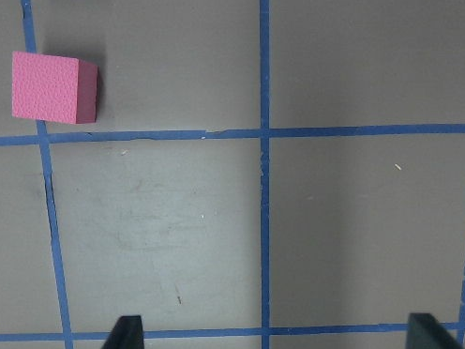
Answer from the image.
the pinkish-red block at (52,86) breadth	3.1 in
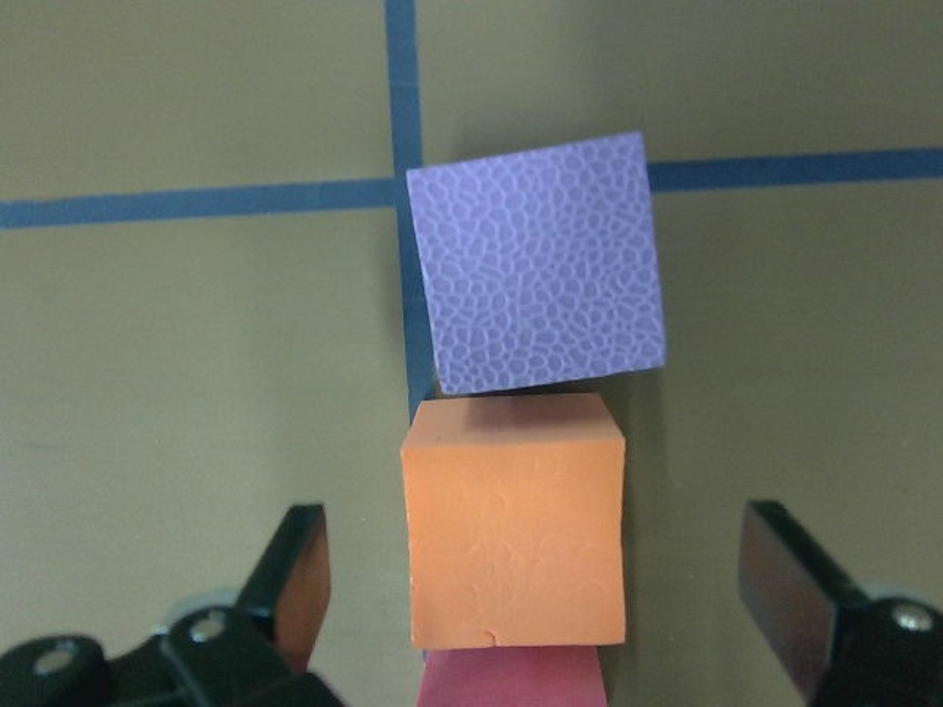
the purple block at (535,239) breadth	2.3 in
